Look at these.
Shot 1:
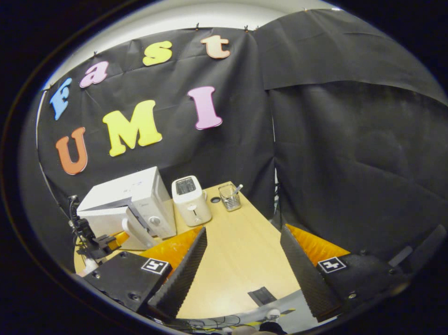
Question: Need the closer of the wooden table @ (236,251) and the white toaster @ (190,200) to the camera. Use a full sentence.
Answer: Out of the wooden table @ (236,251) and the white toaster @ (190,200), closest to the camera is the wooden table.

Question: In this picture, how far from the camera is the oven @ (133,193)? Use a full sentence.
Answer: In this image, the depth of the oven @ (133,193) is roughly 45.8 centimeters.

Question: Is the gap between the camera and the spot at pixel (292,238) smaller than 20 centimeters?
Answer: Yes.

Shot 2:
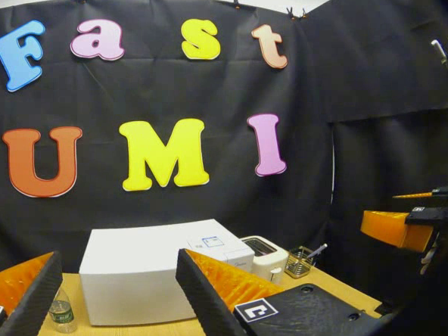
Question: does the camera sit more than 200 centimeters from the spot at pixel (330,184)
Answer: No.

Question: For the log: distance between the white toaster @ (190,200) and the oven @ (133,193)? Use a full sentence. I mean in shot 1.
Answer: The white toaster @ (190,200) and the oven @ (133,193) sit about 22.0 centimeters from each other.

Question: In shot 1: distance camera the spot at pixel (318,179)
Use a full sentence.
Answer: The distance from the camera to the spot at pixel (318,179) comes out to 70.6 centimeters.

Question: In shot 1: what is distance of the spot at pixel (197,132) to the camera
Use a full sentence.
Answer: The distance between the lens and the spot at pixel (197,132) is 86.7 centimeters.

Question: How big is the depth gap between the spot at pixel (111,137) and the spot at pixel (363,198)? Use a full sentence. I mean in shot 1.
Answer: The depth gap between the spot at pixel (363,198) and the farther spot at pixel (111,137) is 26.4 centimeters.

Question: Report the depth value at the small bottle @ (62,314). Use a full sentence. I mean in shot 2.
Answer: The distance from the camera to the small bottle @ (62,314) comes out to 34.8 centimeters.

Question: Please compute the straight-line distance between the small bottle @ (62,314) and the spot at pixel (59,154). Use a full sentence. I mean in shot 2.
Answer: From the small bottle @ (62,314) to the spot at pixel (59,154) it is 60.1 centimeters.

